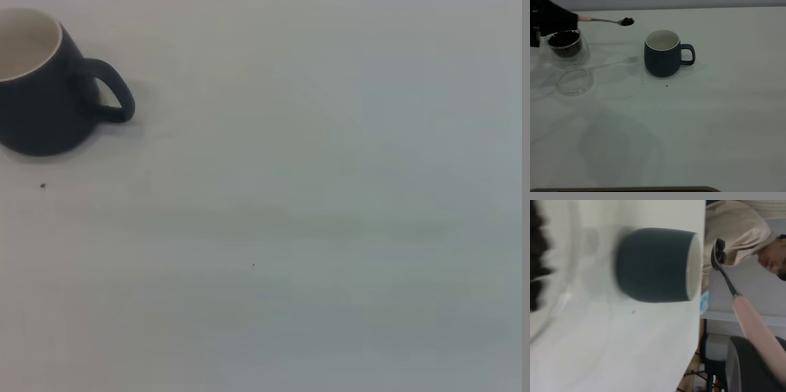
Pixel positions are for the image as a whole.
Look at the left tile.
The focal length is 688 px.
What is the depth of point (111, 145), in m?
0.568
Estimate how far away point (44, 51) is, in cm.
53.8
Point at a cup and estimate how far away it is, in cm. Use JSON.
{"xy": [40, 86], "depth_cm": 50.7}
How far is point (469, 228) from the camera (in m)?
0.534
